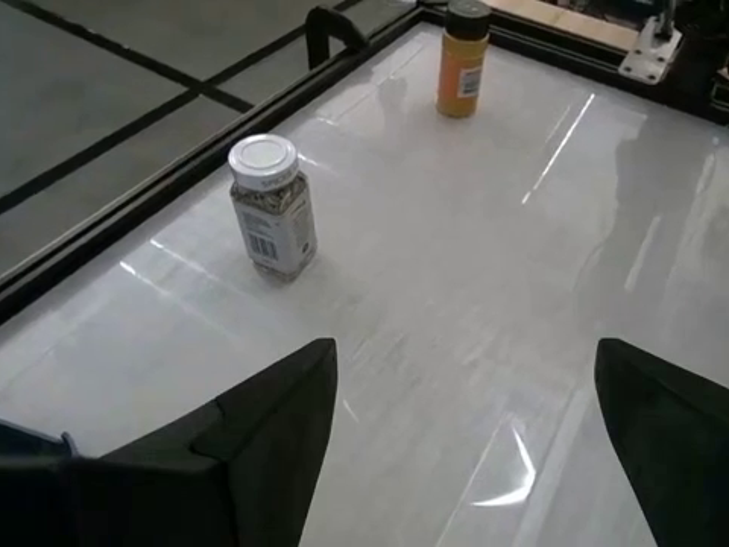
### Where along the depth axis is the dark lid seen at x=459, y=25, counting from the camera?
Around 0.483 m

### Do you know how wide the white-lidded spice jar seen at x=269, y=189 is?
Around 0.053 m

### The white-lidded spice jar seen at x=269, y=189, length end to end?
Around 0.111 m

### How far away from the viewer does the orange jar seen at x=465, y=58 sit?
Around 0.505 m

